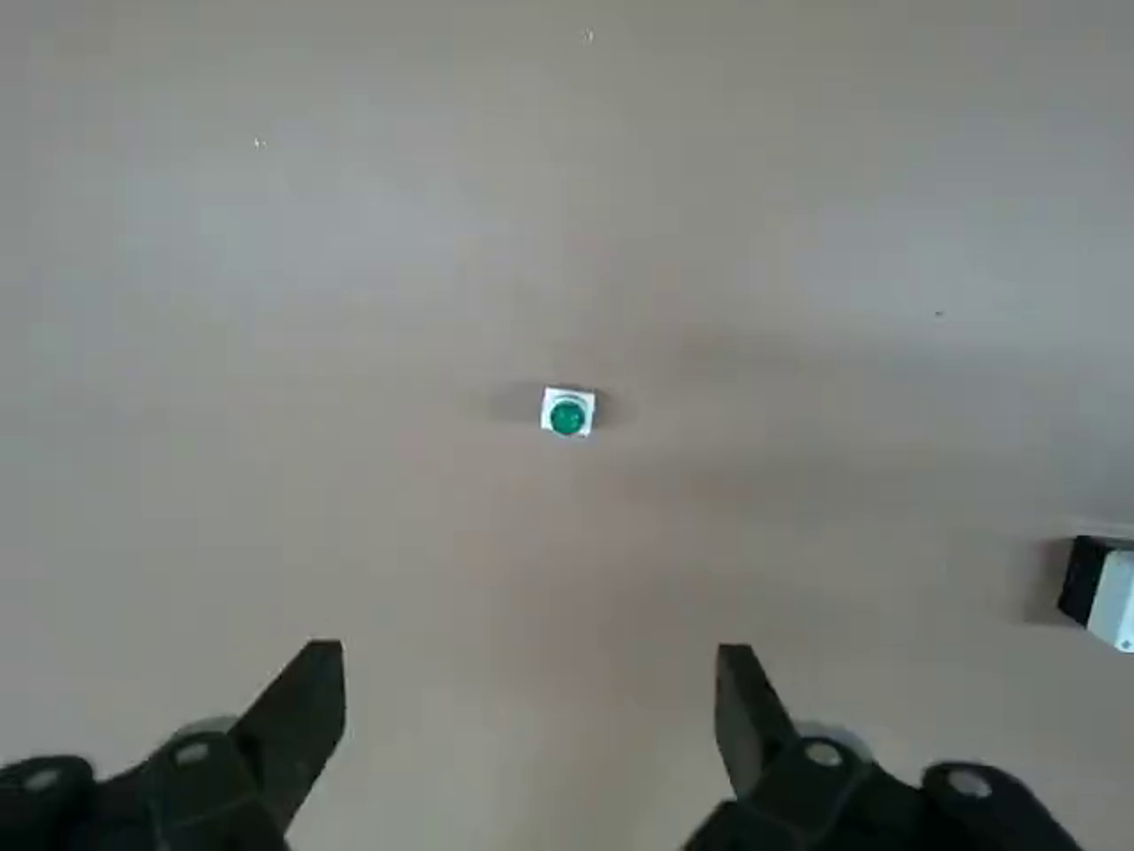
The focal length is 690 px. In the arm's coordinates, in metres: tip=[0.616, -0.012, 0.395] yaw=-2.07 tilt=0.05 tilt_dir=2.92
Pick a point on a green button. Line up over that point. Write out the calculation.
Green button: pixel (569, 415)
Going straight down, the gripper lands at: (559, 424)
Error right in the image ≈ 0.007 m
Error up in the image ≈ 0.005 m
Image right, in the arm's axes = (cos(yaw), sin(yaw)) = (cos(-2.07), sin(-2.07)) = (-0.479, -0.878)
Image up, in the arm's axes = (-sin(yaw), cos(yaw)) = (0.878, -0.479)
Move = error right × image right + error up × image up = 0.007 × (-0.479, -0.878) + 0.005 × (0.878, -0.479) = (0.001, -0.009) m
New position = tip + move = (0.616, -0.012) + (0.001, -0.009) = (0.617, -0.021) m
Distance to move = √(0.001² + (-0.009)²) = 0.009 m
Already lined up (within 0.02 m)? 0.009 < 0.02, so yes
